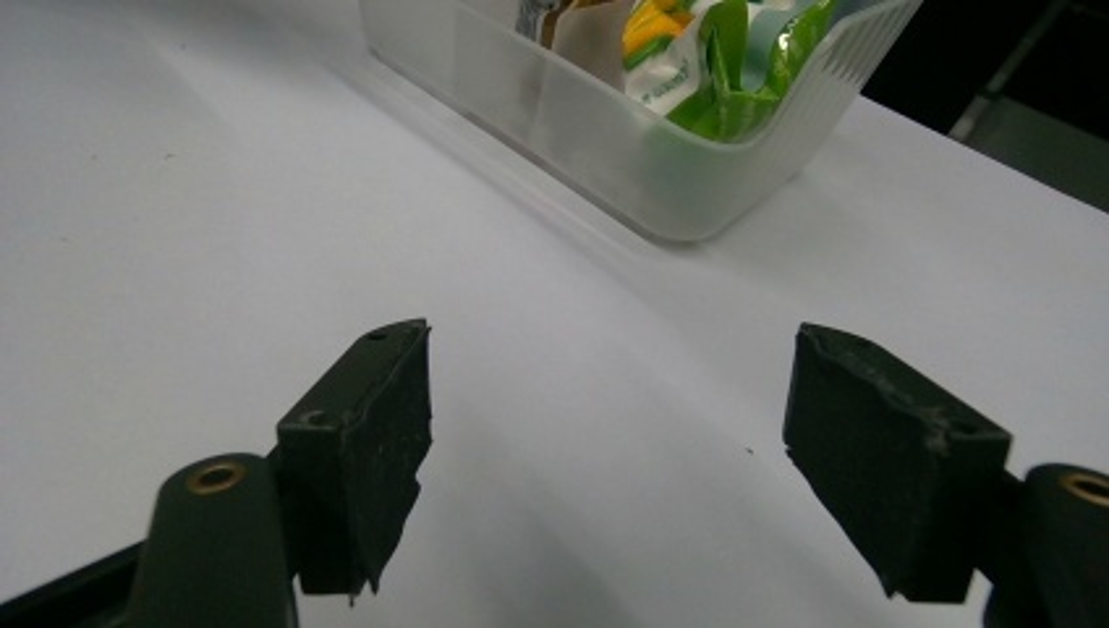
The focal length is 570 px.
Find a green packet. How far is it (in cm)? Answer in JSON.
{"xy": [717, 53], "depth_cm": 17.2}
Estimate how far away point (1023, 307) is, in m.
0.243
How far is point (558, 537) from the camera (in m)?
0.142
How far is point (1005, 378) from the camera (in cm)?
20.9
